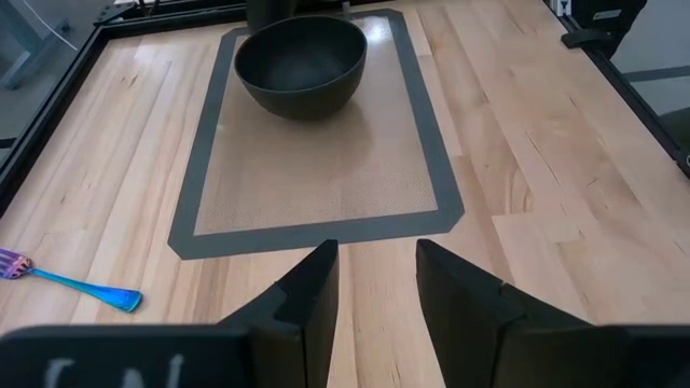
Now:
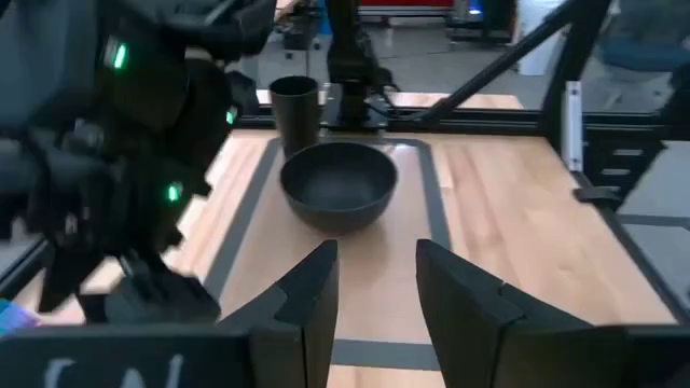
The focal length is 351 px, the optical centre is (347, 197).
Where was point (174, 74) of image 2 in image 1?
moved
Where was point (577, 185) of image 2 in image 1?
[565, 31]
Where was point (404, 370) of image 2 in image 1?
[397, 238]
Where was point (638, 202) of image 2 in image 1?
[627, 58]
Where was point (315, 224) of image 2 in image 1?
[285, 115]
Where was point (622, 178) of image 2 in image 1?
[615, 20]
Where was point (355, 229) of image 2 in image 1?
[328, 109]
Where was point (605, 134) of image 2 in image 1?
out of view
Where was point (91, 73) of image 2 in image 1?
moved
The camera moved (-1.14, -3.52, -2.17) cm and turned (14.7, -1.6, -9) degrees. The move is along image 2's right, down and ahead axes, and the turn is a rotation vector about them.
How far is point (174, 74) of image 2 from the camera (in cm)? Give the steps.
Same point in image 1: it moved, so can't triangulate
Estimated depth: about 17.7 cm
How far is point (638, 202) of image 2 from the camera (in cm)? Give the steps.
Same point in image 1: (627, 58)
Lens distortion: small
Without the rotation = (627, 58) rotated by (-14.7, 1.6, 9) degrees = (640, 196)
Parallax in y = 196 - 202 = -6 px, too small to triangulate
Estimated depth: about 171.4 cm
